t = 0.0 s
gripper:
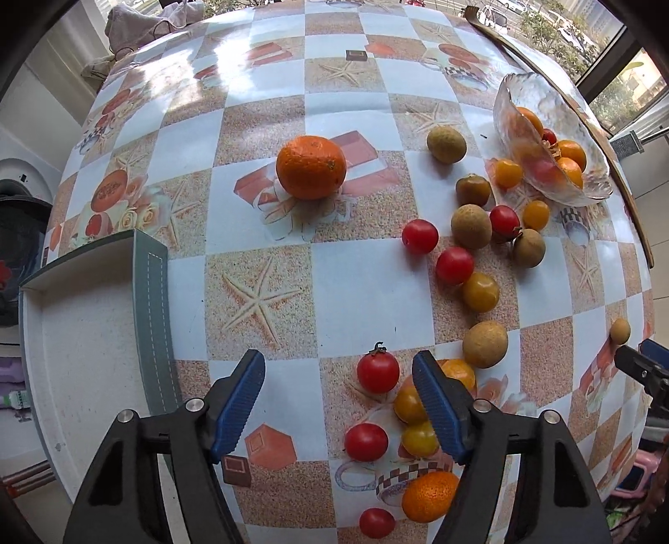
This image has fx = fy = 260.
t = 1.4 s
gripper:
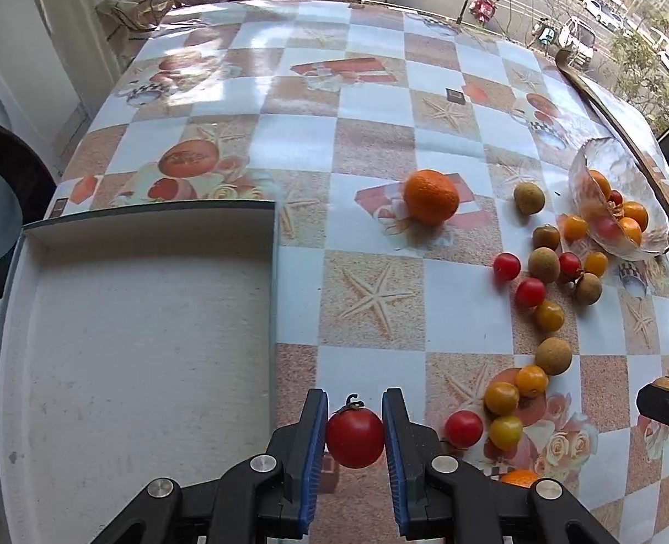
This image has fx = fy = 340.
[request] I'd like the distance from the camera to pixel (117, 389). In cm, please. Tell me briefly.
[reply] Roughly 17.3 cm.
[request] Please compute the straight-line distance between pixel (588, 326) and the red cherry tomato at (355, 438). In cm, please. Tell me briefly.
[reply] Approximately 23.0 cm.
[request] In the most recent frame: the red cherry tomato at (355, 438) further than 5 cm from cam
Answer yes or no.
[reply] Yes.
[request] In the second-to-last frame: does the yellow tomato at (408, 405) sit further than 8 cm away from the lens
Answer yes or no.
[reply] Yes.
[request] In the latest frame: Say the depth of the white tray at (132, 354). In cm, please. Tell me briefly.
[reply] Maybe 18.3 cm.
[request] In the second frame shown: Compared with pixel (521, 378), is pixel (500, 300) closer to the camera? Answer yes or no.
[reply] No.
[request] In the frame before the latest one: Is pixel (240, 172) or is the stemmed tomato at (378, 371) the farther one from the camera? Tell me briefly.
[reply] I think pixel (240, 172).
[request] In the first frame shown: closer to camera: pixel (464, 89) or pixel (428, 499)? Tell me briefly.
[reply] Pretty sure it's pixel (428, 499).
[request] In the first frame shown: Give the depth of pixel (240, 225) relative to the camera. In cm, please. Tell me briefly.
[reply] Roughly 14.6 cm from the viewpoint.
